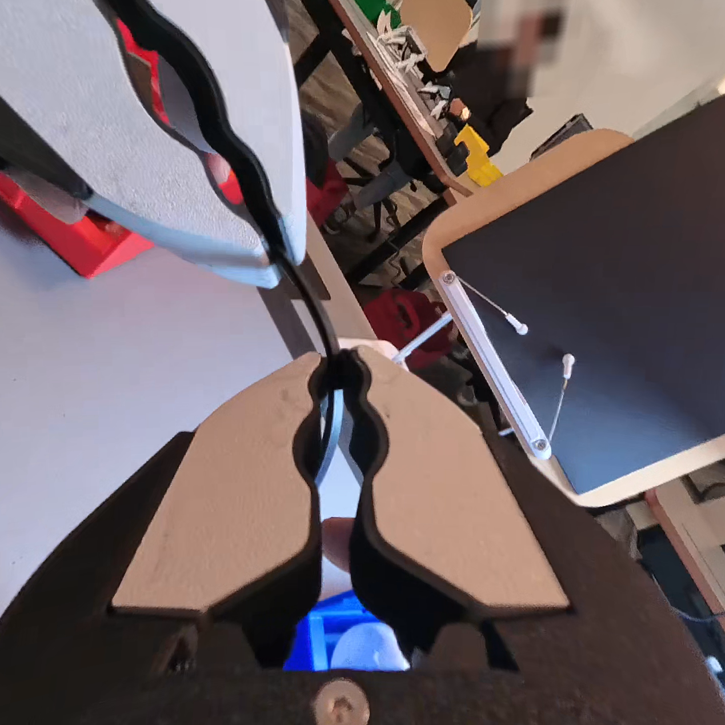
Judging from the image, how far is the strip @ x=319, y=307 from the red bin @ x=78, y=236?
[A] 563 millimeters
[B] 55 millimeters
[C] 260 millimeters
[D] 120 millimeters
[C]
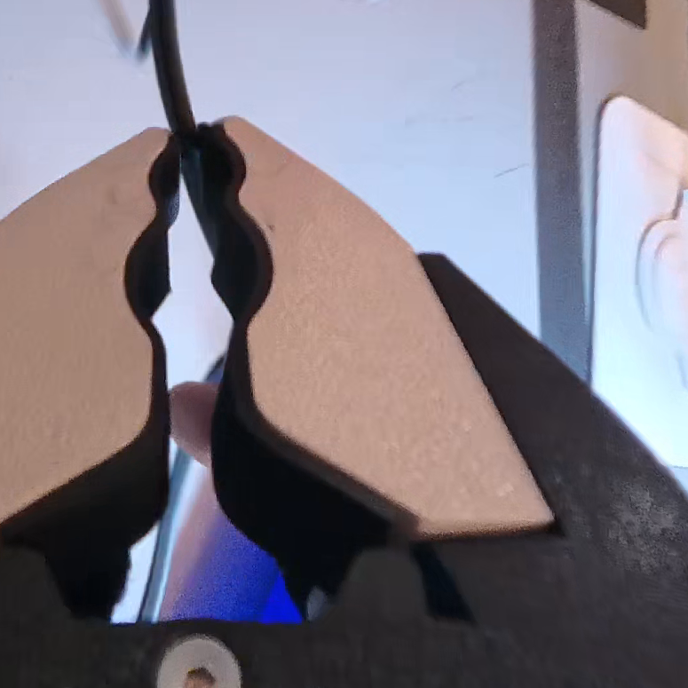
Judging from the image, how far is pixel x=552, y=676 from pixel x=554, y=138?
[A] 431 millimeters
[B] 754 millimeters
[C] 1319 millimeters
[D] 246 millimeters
[A]
